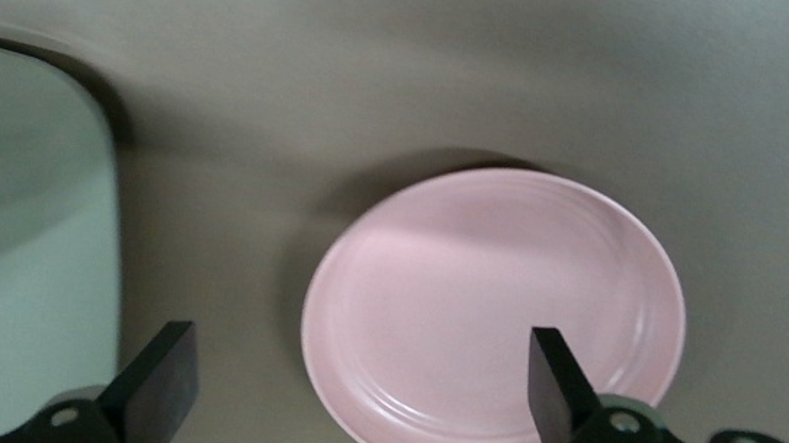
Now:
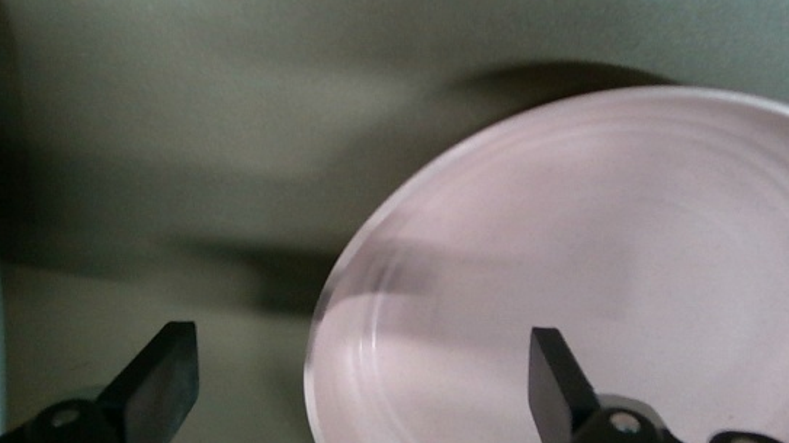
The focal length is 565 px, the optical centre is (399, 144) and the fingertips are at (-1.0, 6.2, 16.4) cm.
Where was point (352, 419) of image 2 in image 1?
[331, 354]
